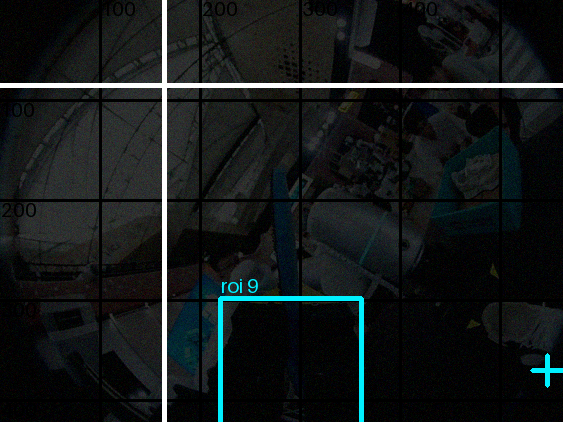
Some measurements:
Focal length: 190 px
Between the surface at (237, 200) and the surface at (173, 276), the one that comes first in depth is the surface at (173, 276).
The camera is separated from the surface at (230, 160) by 5.8 meters.
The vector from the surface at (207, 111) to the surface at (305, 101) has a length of 3.5 meters.
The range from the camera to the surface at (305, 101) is 5.8 meters.
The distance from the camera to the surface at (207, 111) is 4.1 meters.
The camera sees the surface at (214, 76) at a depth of 3.6 meters.
